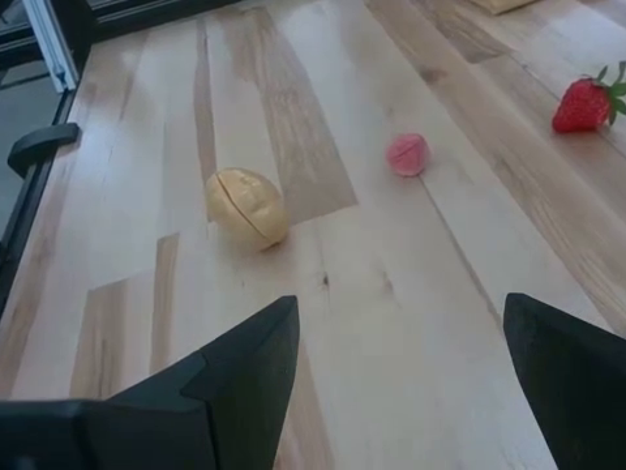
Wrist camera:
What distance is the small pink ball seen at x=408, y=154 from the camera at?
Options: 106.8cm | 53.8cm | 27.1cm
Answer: 27.1cm
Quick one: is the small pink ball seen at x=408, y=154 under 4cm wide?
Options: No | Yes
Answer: Yes
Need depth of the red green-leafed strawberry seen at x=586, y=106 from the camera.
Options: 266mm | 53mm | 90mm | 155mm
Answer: 266mm
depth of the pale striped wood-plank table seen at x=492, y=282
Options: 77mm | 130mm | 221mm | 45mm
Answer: 221mm
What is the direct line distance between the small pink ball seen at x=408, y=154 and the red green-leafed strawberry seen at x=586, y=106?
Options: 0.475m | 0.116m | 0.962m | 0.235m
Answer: 0.116m
